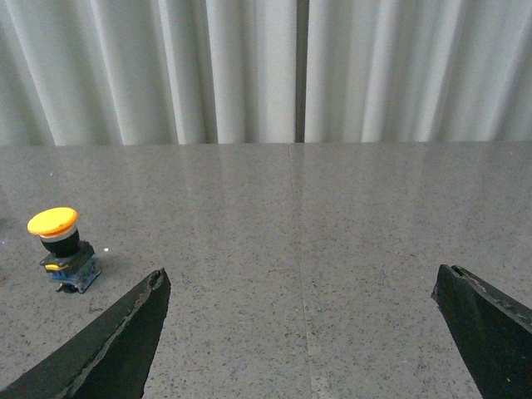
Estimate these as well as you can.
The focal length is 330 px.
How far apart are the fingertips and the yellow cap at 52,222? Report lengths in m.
0.262 meters

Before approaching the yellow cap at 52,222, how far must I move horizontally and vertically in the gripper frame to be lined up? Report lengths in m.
left: 0.191 meters; down: 0.084 meters

